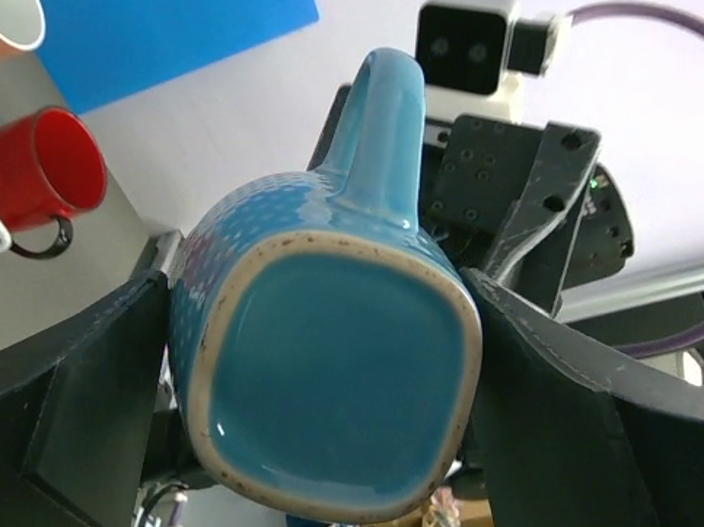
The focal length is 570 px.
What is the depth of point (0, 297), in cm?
45.4
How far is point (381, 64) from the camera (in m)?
0.142
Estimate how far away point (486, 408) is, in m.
0.118
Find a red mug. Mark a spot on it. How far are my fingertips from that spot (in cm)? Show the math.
Where the fingertips would meet: pixel (311, 282), depth: about 14.9 cm
Red mug: pixel (38, 172), depth: about 41.5 cm
Ahead = object depth - fingertip depth = 41.5 - 14.9 = 26.6 cm
Right of the fingertips: about -19.8 cm
Down from the fingertips: about -4.6 cm
Total distance = sqrt(ahead^2 + right^2 + down^2) = sqrt(26.6^2 + (-19.8)^2 + (-4.6)^2) = 33.5 cm
